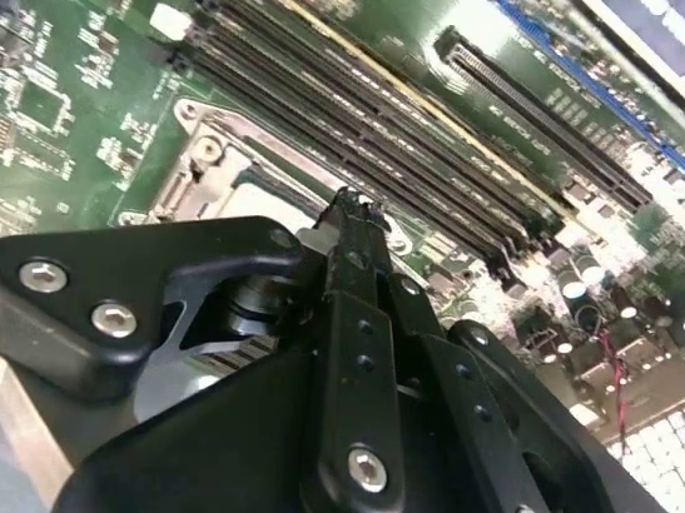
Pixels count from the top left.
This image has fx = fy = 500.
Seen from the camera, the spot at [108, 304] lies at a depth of 0.070 m.
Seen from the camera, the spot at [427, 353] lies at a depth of 0.095 m.
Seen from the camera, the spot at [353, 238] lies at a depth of 0.131 m.
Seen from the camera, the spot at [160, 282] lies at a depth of 0.079 m.
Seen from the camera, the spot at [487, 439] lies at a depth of 0.078 m.
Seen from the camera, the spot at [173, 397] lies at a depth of 0.230 m.
